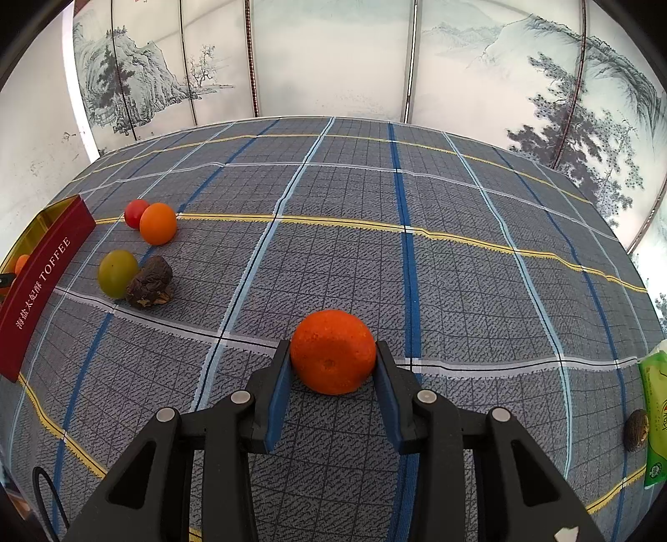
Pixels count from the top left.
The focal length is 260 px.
Query: Now find how far the checked cloth seen at (459, 259) is from the brown fruit seen at (149, 282). (Unit: mm)
Result: Roughly 210 millimeters.
Query: Now find how far the red fruit seen at (134, 213) is from the green fruit seen at (117, 273). (Unit: mm)
Result: Roughly 94 millimeters.
Query: Now find how far the orange seen at (332, 351) is from the point at (285, 260). (Unit: mm)
Result: Roughly 88 millimeters.
Query: Now find how far the point at (432, 191) is from the point at (224, 114). (Unit: mm)
Result: Roughly 974 millimeters.
Query: Now find how far the point at (307, 403) is from the point at (482, 385). (Unit: mm)
Result: Roughly 92 millimeters.
Query: Now find how far the point at (255, 176) is from the point at (539, 234). (Unit: mm)
Result: Roughly 312 millimeters.
